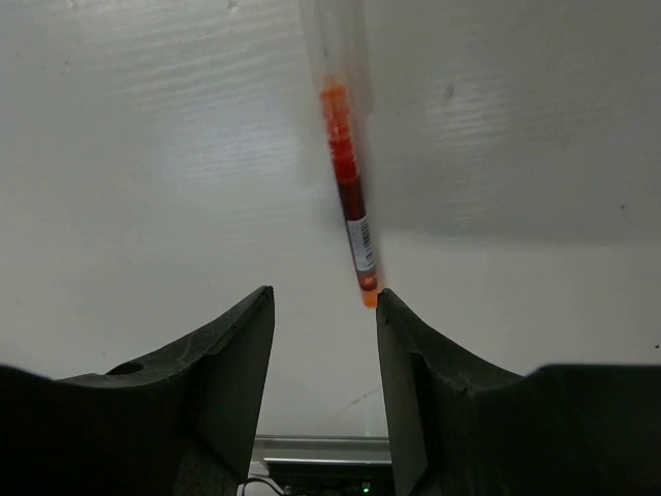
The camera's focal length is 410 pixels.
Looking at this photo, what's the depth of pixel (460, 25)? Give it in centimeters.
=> 11.8
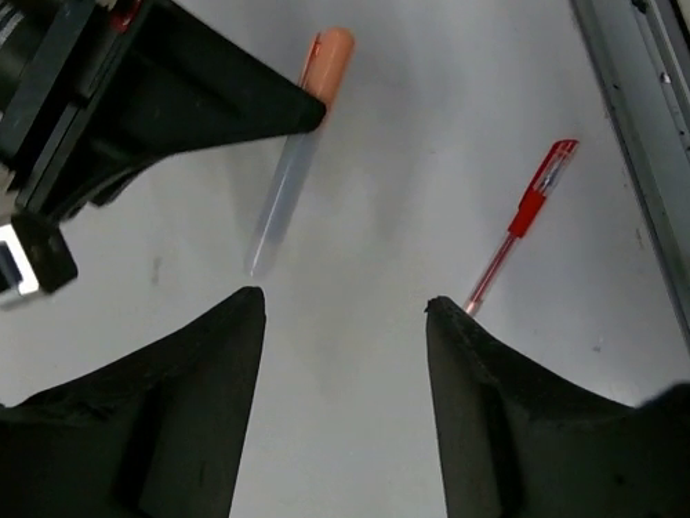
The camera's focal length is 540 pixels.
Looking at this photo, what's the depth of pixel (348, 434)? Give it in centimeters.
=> 39.2
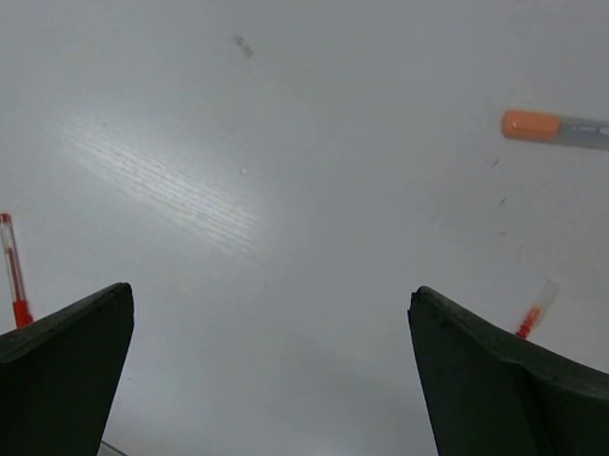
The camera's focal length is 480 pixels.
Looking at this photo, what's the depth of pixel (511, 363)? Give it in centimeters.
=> 8.6
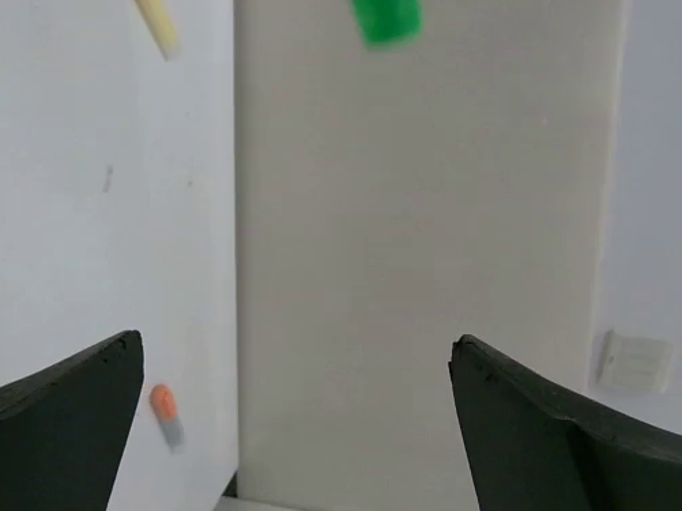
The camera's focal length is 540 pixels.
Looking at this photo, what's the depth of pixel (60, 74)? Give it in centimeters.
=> 41.2
